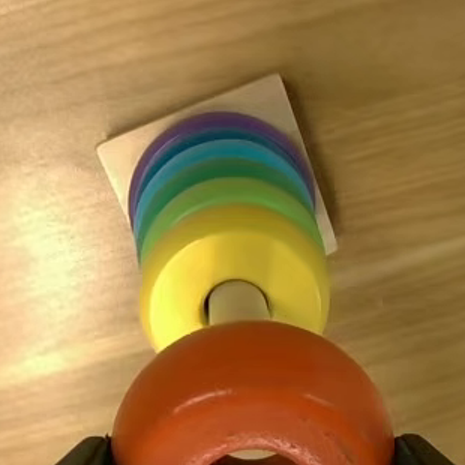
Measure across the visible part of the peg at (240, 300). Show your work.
True size ≈ 1.5 cm
Opposite edges: (205, 304), (265, 298)
Size in the image = sqrt((265 - 205)^2 + (304 - 298)^2) = 60 px
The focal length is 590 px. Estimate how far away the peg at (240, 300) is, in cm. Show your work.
Depth = focal length * true size / size in the image = 590 * 1.5 / 60 = 14.8 cm
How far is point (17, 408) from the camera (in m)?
0.31
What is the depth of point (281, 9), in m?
0.25
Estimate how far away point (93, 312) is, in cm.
29.4
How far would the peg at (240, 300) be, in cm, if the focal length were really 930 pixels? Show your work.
Depth = focal length * true size / size in the image = 930 * 1.5 / 60 = 23.2 cm
